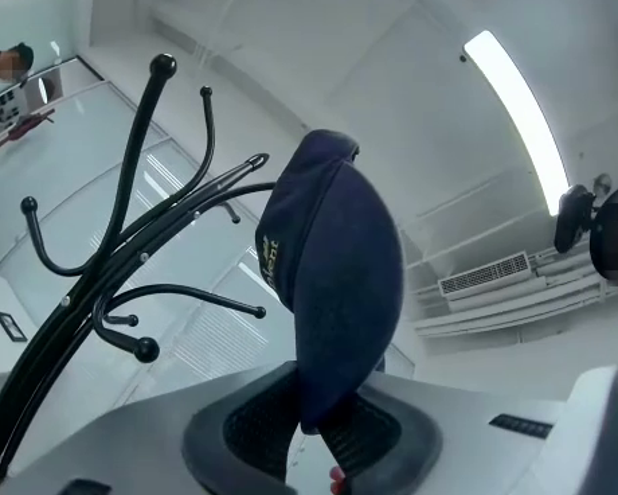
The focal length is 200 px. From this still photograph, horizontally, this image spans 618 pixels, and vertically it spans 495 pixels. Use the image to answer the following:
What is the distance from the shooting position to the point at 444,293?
1.69m

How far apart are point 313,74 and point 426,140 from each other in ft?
3.60

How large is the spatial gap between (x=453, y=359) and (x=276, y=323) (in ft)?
6.87

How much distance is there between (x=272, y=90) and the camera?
1.69 m

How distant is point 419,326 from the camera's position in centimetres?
199.0

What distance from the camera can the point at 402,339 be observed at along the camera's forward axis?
1.82 m

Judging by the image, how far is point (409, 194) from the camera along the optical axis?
1768mm

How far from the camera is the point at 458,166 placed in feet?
4.60

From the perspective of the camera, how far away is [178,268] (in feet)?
3.37

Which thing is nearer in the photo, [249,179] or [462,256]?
[249,179]

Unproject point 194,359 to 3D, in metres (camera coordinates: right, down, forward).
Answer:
(-0.600, 0.577, 0.878)

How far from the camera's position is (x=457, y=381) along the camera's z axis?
159.1 centimetres

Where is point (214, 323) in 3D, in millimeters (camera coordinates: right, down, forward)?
(-526, 417, 1014)

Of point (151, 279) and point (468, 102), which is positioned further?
point (468, 102)

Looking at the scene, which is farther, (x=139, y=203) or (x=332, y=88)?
(x=332, y=88)

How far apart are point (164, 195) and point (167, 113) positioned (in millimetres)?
854

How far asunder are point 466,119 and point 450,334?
78.60 inches
